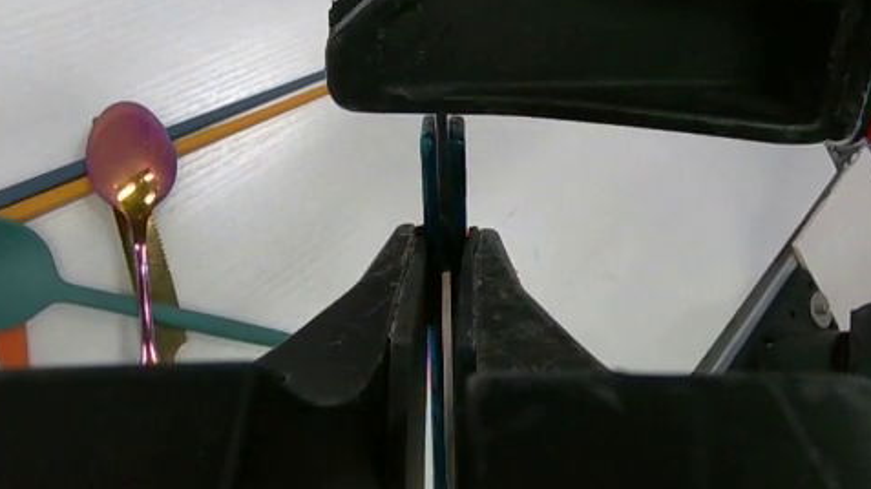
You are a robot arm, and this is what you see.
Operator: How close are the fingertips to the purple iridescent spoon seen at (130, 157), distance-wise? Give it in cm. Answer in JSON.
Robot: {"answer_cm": 20.1}
